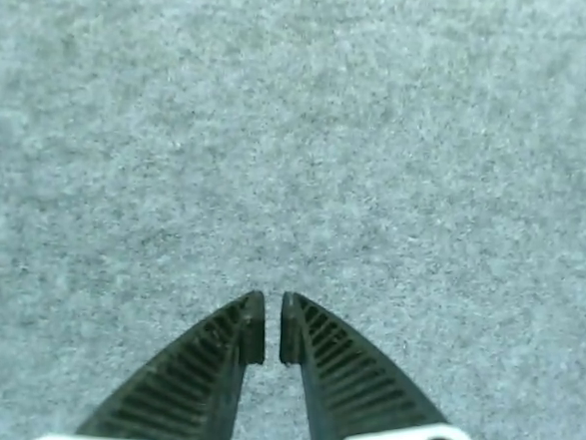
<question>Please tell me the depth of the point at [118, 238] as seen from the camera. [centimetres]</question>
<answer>16.2 cm</answer>
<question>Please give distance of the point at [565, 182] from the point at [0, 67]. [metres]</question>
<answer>0.225 m</answer>
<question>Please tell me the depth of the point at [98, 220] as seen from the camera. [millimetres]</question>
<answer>161 mm</answer>
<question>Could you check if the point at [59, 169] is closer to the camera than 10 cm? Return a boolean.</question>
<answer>false</answer>
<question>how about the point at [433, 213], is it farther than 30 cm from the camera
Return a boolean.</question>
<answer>false</answer>
